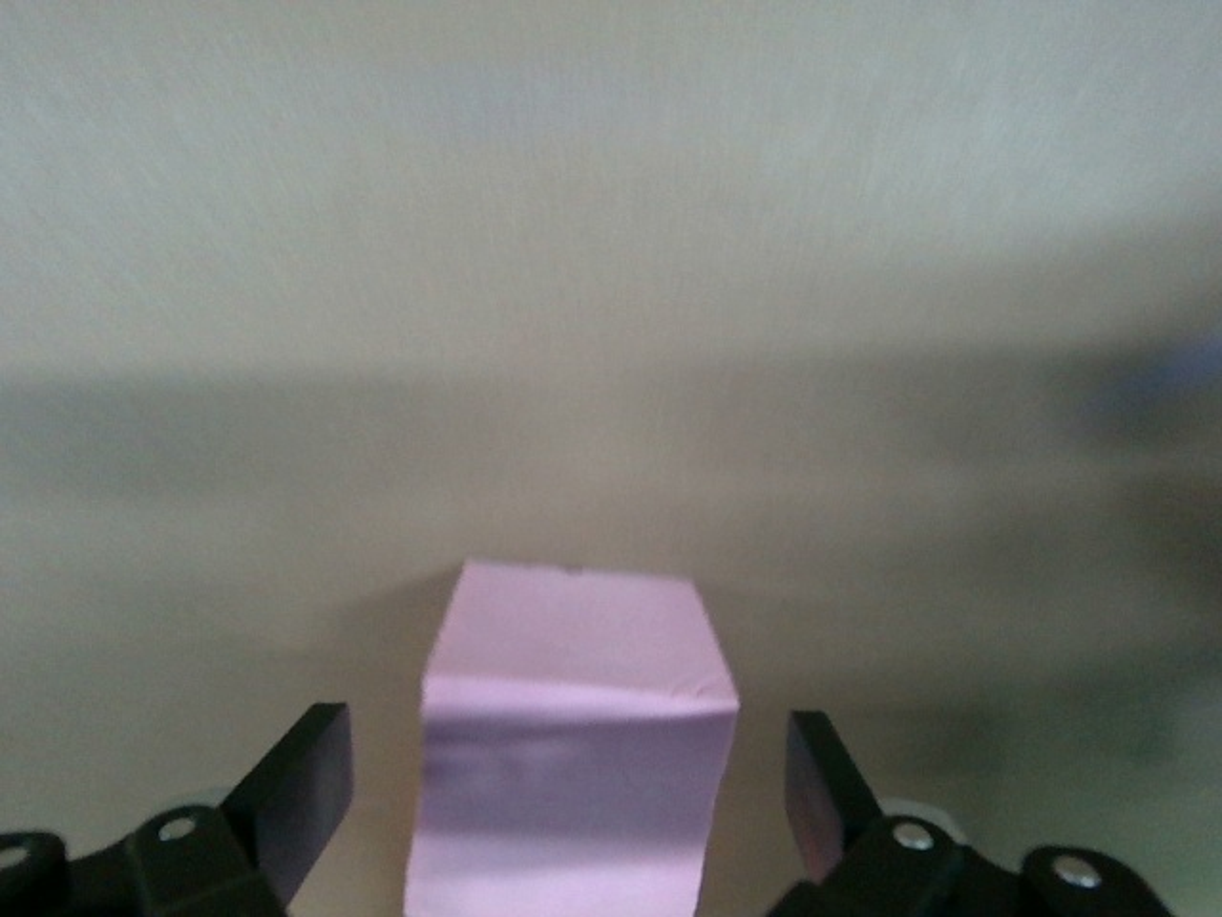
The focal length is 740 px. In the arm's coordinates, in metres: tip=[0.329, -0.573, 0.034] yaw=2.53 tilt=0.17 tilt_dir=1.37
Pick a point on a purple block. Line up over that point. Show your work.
Purple block: at (583, 698)
Where the gripper would land: (570, 746)
Error right in the picture ≈ 0.003 m
Error up in the picture ≈ 0.023 m
Picture right, in the arm's axes = (cos(yaw), sin(yaw)) = (cos(2.53), sin(2.53)) = (-0.819, 0.574)
Picture up, in the arm's axes = (-sin(yaw), cos(yaw)) = (-0.574, -0.819)
Move = error right × picture right + error up × picture up = 0.003 × (-0.819, 0.574) + 0.023 × (-0.574, -0.819) = (-0.016, -0.017) m
Target = tip + move = (0.329, -0.573) + (-0.016, -0.017) = (0.313, -0.590) m
Length of the move = √((-0.016)² + (-0.017)²) = 0.023 m
Lined up already (within 0.02 m)? 0.023 ≥ 0.02, so no
